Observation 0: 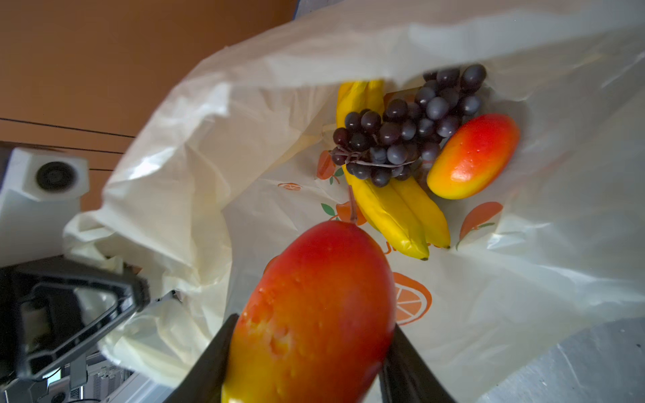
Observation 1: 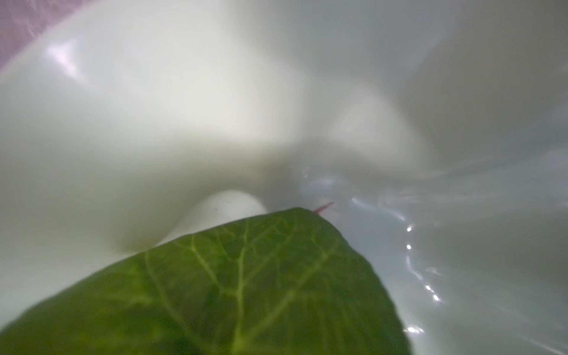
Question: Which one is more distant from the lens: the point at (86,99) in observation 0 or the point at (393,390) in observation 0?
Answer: point at (86,99) in observation 0

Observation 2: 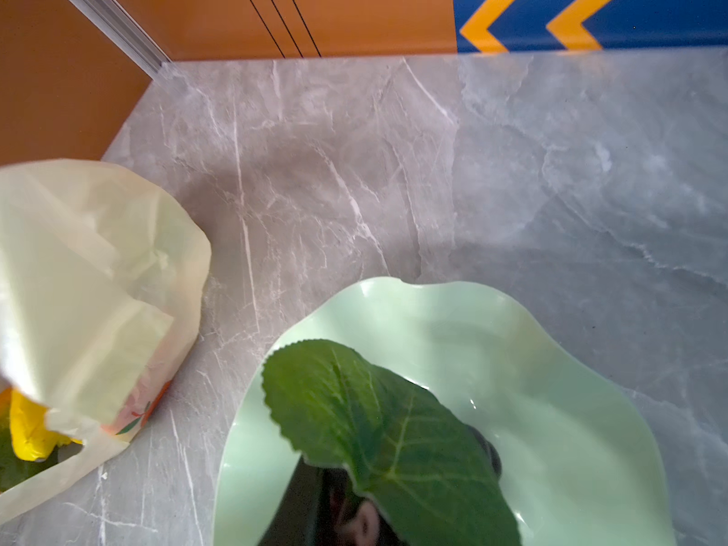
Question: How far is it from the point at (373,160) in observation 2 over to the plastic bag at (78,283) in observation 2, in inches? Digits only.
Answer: 9.9

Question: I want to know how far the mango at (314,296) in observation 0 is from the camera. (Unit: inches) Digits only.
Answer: 2.8

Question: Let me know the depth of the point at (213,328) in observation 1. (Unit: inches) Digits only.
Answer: 2.0

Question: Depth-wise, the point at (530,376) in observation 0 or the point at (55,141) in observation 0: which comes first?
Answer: point at (530,376) in observation 0

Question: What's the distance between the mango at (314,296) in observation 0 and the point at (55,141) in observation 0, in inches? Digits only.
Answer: 21.3

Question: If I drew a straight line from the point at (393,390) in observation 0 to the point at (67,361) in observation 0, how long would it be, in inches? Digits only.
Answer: 7.7

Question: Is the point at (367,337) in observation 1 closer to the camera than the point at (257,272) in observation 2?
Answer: yes

